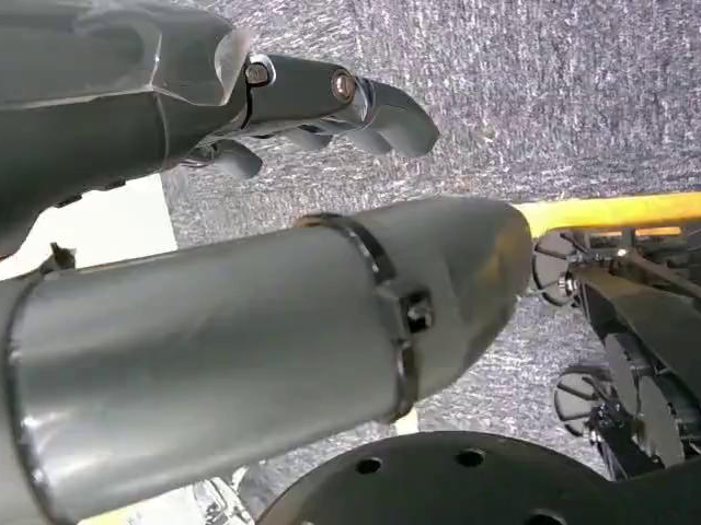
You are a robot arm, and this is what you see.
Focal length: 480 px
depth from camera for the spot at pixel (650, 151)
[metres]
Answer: 0.51 metres.
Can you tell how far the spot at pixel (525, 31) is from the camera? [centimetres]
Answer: 55 centimetres.
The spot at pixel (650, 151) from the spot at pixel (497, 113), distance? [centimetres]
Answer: 16 centimetres.
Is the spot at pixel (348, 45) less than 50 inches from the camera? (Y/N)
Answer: Y.
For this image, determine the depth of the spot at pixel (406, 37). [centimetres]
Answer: 63 centimetres.
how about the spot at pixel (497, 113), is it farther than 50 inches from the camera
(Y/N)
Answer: N.
